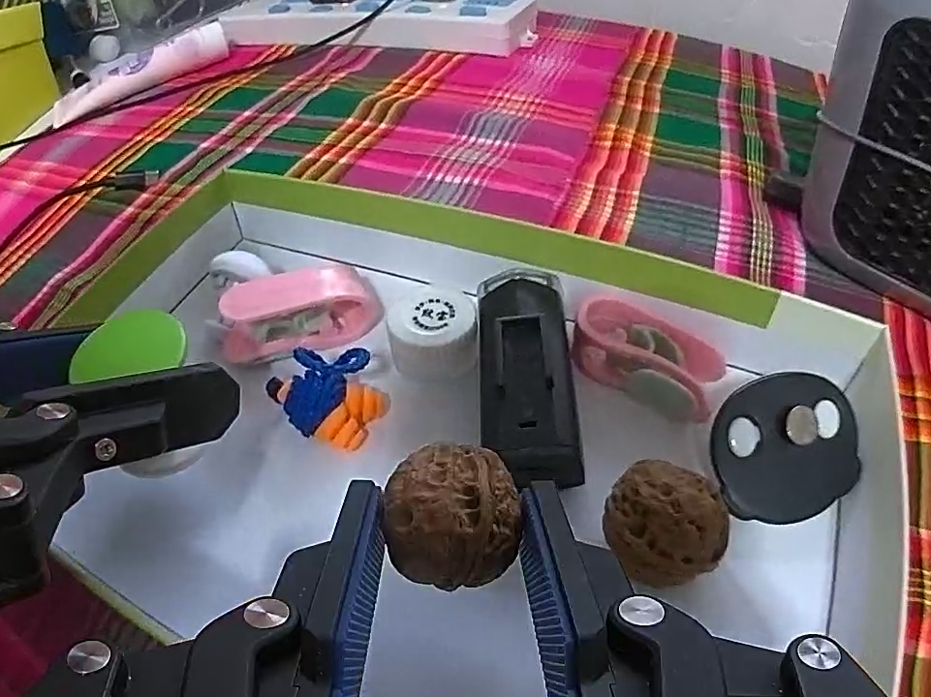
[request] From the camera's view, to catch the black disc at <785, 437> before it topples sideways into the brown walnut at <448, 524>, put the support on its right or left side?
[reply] left
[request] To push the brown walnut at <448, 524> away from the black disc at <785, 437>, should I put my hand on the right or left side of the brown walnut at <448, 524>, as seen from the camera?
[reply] right
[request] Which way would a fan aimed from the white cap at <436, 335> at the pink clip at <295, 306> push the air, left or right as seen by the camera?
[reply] left
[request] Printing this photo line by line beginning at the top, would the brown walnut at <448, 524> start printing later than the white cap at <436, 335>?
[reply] yes
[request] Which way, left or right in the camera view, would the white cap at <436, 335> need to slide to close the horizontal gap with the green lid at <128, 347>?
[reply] left
